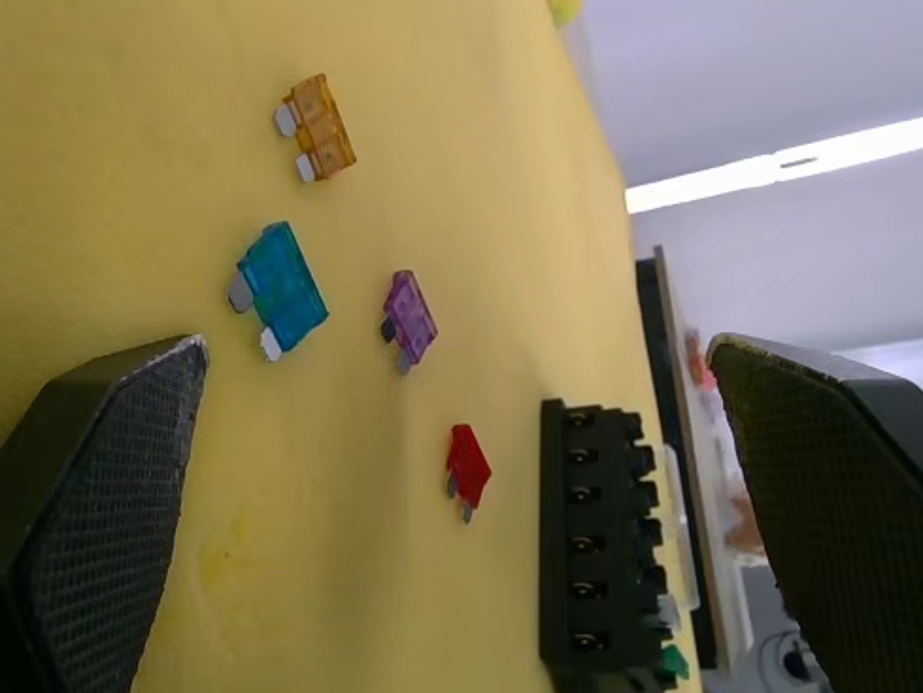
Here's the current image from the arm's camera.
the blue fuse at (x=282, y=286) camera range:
120mm
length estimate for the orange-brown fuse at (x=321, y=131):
18mm
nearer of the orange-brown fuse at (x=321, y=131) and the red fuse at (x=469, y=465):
the orange-brown fuse
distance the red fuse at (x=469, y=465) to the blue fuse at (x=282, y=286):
88mm
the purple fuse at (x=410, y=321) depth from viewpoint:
170mm
